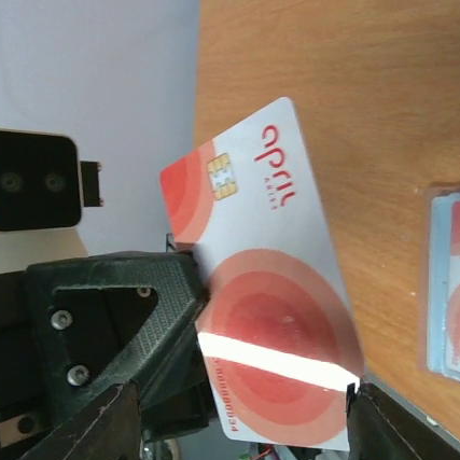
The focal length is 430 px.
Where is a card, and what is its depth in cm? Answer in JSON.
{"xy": [278, 338], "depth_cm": 10.8}
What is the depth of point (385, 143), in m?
0.261
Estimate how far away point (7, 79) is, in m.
0.500
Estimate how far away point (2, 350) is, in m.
0.154
